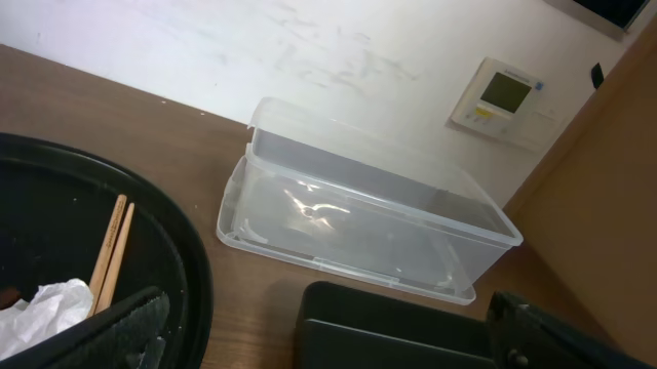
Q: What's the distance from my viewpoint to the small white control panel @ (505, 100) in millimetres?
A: approx. 619 mm
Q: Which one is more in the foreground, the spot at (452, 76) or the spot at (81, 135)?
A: the spot at (81, 135)
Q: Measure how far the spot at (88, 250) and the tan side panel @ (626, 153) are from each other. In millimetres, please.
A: approx. 766 mm
